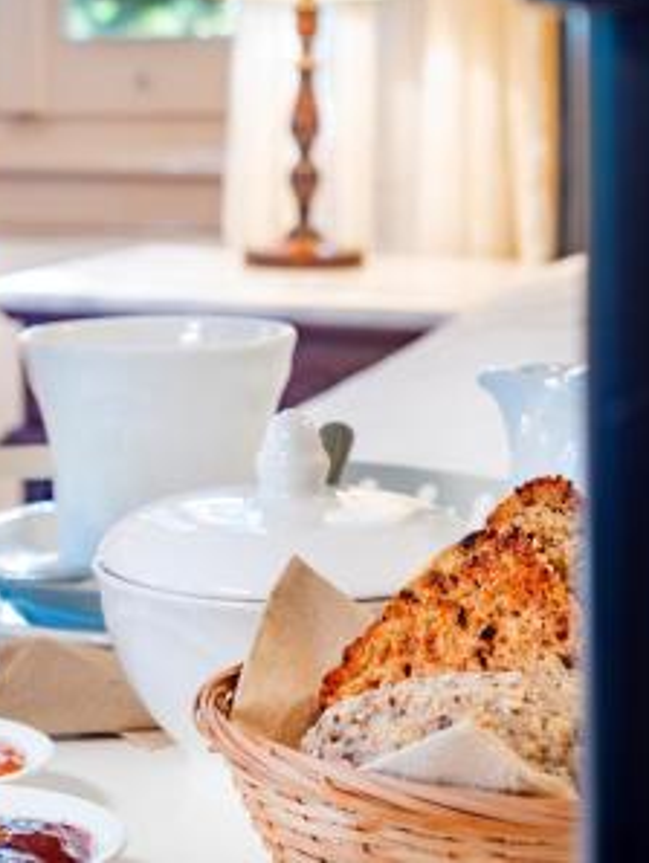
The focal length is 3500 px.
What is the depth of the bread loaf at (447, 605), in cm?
84.4
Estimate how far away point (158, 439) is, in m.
1.102
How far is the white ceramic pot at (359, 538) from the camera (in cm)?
95.1
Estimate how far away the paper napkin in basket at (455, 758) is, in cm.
77.3
